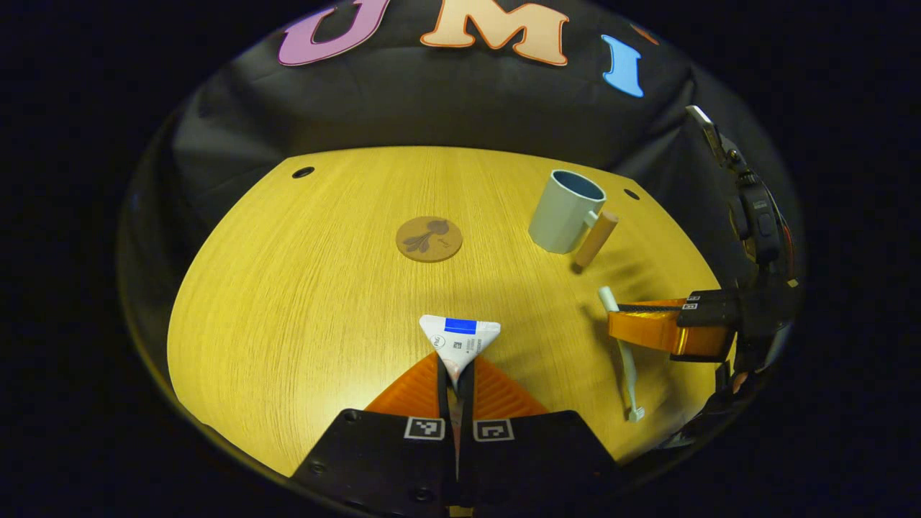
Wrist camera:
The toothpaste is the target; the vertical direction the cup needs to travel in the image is down.
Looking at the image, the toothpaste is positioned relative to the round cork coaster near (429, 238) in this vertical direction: down.
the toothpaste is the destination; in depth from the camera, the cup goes closer
